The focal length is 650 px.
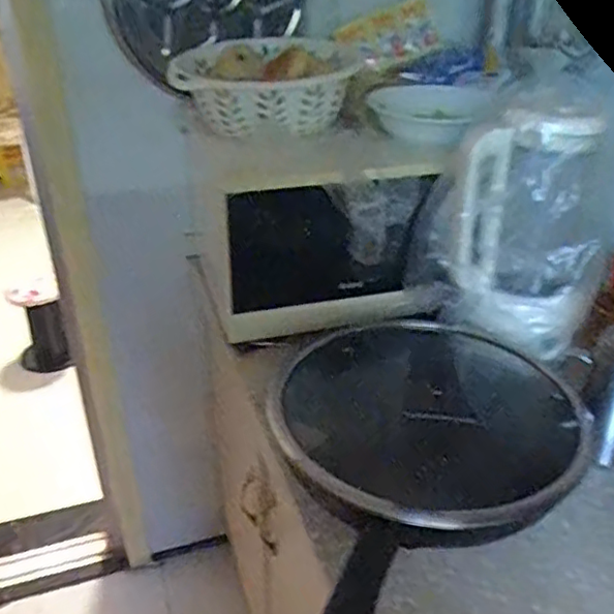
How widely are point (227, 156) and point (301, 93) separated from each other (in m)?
0.178

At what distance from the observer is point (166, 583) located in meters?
1.494

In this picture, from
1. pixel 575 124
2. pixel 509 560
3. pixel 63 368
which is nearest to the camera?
pixel 509 560

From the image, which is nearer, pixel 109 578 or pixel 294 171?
pixel 294 171

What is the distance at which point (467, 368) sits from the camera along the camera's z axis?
81.3cm

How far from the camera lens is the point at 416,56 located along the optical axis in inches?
42.32

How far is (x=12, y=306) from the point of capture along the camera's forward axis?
1983 mm

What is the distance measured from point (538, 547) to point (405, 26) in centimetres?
82.2

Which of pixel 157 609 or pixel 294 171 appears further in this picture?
pixel 157 609

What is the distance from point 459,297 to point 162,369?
96.0cm

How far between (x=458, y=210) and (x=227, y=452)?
99.1cm

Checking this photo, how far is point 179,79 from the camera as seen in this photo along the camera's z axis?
0.906 m

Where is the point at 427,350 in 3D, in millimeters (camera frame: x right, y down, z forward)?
(150, 55, 809)

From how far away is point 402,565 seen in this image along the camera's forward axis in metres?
0.600

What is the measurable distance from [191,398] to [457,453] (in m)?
0.909

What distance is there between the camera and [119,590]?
1482 millimetres

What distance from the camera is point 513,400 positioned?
814 millimetres

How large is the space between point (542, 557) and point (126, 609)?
3.782ft

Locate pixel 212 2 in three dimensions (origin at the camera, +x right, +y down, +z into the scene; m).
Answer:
(-0.151, -0.487, 1.034)

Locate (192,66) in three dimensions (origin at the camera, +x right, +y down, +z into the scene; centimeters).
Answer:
(-18.3, -38.5, 103.8)

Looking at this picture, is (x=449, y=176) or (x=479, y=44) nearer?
(x=449, y=176)

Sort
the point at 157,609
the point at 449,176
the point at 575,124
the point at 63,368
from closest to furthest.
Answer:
the point at 575,124, the point at 449,176, the point at 157,609, the point at 63,368

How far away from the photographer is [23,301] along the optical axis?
201.0 centimetres
